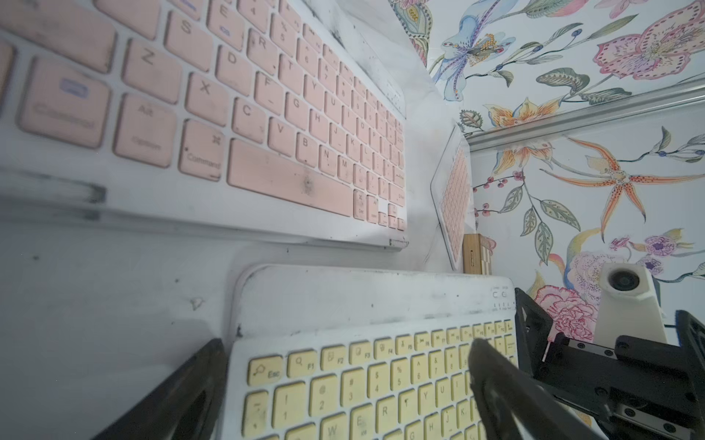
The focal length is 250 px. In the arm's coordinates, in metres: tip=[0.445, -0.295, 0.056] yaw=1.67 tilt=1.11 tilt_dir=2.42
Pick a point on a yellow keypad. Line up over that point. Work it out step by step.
Yellow keypad: pixel (265, 369)
Going straight down, the gripper lands at: (299, 341)
Error right in the picture ≈ -0.013 m
Error up in the picture ≈ -0.008 m
Picture right, in the arm's axes = (cos(yaw), sin(yaw)) = (cos(1.67), sin(1.67)) = (-0.099, 0.995)
Picture up, in the arm's axes = (-sin(yaw), cos(yaw)) = (-0.995, -0.099)
Move = error right * picture right + error up * picture up = -0.013 * (-0.099, 0.995) + (-0.008) * (-0.995, -0.099) = (0.009, -0.012) m
Goal = tip + move = (0.445, -0.295) + (0.009, -0.012) = (0.454, -0.307) m
Distance to move = sqrt(0.009^2 + (-0.012)^2) = 0.015 m
Lined up before moving (within 0.02 m)? 0.015 < 0.02, so yes
